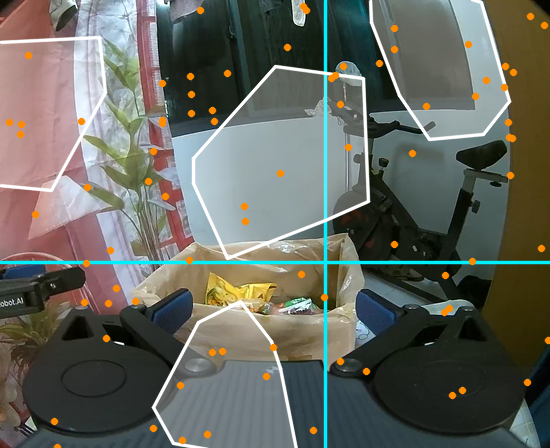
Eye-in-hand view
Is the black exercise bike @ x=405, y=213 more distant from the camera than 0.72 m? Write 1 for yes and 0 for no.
1
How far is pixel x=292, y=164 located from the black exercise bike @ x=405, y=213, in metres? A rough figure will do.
0.7 m
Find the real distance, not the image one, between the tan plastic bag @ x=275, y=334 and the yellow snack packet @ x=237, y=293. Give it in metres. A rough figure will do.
0.2 m
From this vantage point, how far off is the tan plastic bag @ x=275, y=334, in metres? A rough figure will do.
0.3 m
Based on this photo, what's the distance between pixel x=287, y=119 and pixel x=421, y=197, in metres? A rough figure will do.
0.9 m
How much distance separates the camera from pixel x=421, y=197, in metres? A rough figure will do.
1.3 m
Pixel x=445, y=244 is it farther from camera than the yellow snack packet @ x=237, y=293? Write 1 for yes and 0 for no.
1
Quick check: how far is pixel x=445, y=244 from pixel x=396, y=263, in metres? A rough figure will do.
0.4 m
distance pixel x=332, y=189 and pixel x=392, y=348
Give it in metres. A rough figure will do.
1.7 m
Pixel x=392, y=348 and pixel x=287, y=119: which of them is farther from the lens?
Pixel x=287, y=119
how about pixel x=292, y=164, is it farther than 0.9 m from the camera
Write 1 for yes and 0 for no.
1
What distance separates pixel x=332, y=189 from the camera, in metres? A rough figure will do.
1.7 m
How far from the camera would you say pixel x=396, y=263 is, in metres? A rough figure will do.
1.4 m
